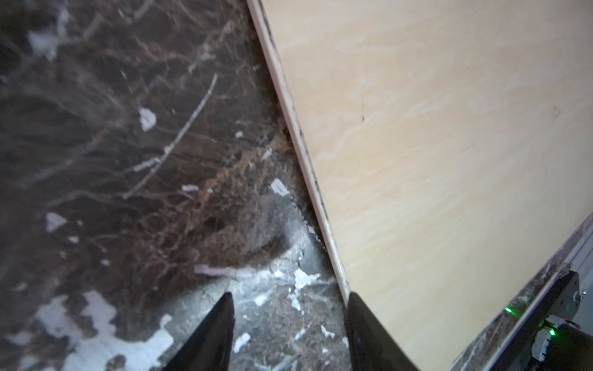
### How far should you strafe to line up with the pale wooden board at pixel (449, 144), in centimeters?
Estimate: 10.9 centimeters to the right.

